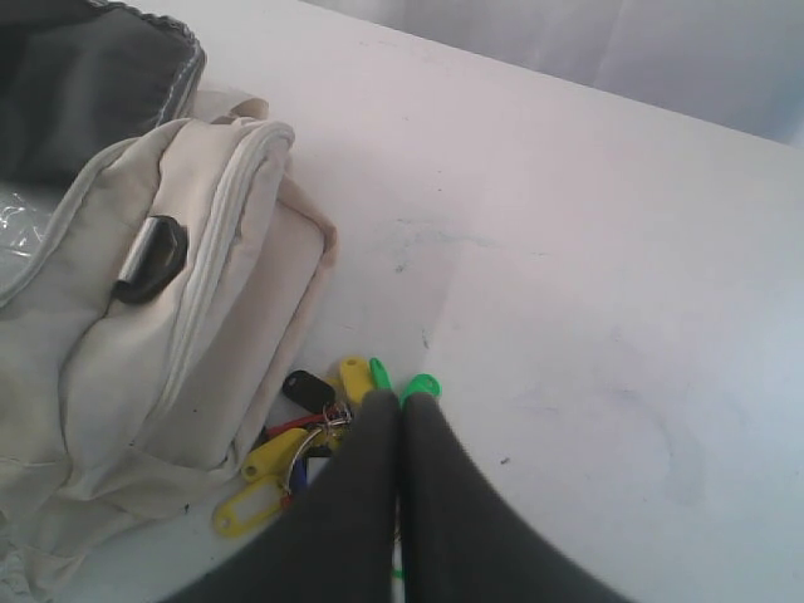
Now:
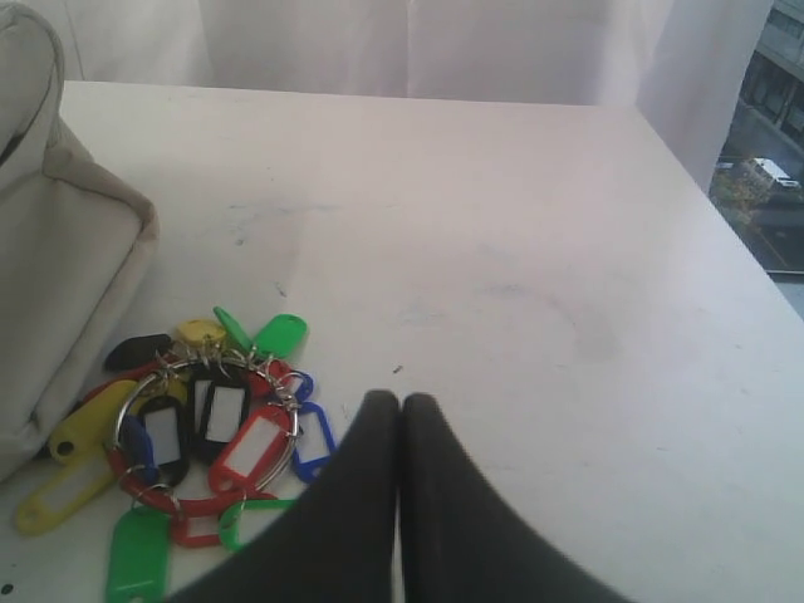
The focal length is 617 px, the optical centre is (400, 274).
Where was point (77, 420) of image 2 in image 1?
[261, 450]
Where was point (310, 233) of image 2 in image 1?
[462, 273]
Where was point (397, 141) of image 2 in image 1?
[569, 157]
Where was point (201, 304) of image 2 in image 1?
[360, 339]
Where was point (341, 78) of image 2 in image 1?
[532, 37]
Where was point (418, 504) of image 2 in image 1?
on the gripper
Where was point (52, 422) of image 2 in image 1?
[245, 452]
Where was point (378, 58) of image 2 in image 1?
[578, 27]
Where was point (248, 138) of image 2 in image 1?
[425, 120]
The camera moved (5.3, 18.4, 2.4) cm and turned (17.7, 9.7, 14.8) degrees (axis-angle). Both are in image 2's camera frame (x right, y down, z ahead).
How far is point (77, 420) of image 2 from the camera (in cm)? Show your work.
Match in image 1: (261, 450)
Lens distortion: small
Corrected for the turn = (261, 450) rotated by (-17.7, -9.7, -14.8) degrees = (202, 754)
Disparity in y = 754 - 420 = 334 px
Pixels from centre = 754 - 274 = 480 px
Depth = (focal length * move down - pixels from centre * move ahead) / disparity = (617 * 18.4 - 480 * 2.4) / 334 = (11352.8 - 1152) / 334 = 10200.8 / 334 = 30.5 cm
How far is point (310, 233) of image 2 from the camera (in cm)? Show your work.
Match in image 1: (462, 273)
Lens distortion: small
Corrected for the turn = (462, 273) rotated by (-17.7, -9.7, -14.8) degrees = (381, 465)
Disparity in y = 465 - 233 = 232 px
Pixels from centre = 465 - 274 = 191 px
Depth = (focal length * move down - pixels from centre * move ahead) / disparity = (617 * 18.4 - 191 * 2.4) / 232 = (11352.8 - 458.4) / 232 = 10894.4 / 232 = 47.0 cm
